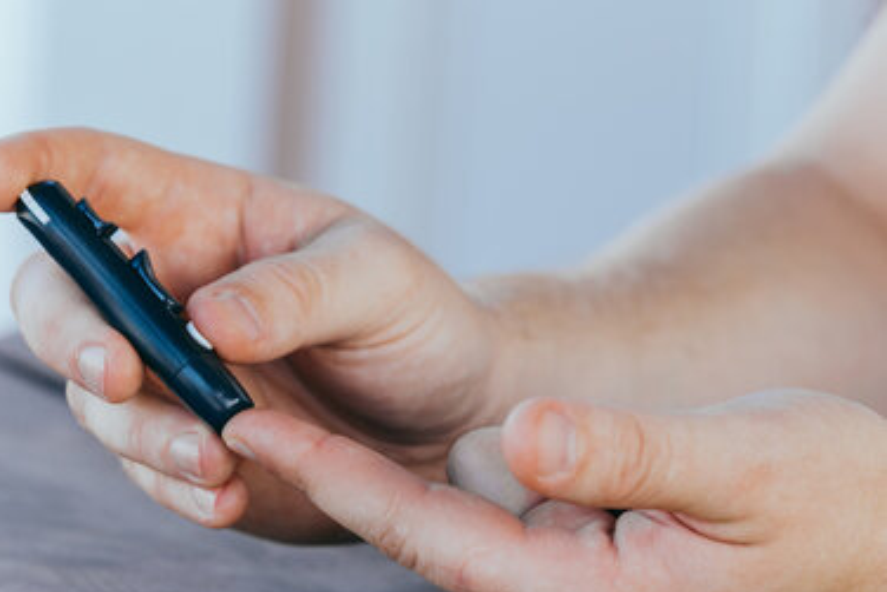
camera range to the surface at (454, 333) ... 32.4 inches
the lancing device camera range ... 29.1 inches
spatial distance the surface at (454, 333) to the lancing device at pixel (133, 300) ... 5.3 inches
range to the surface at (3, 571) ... 30.6 inches
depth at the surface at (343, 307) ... 30.3 inches
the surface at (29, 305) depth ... 31.0 inches
